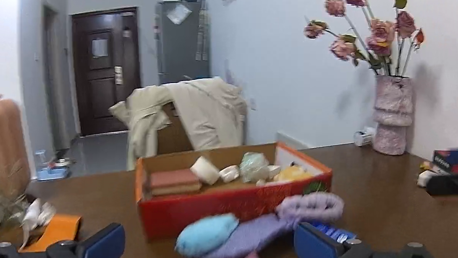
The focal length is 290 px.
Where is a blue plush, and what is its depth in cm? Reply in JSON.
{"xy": [208, 232], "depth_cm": 34.9}
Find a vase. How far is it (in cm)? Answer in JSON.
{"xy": [393, 108], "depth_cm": 68.5}
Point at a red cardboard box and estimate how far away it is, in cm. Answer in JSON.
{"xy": [164, 215], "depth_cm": 40.3}
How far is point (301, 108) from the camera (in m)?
1.406
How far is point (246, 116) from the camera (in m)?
2.188
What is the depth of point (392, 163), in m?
0.669
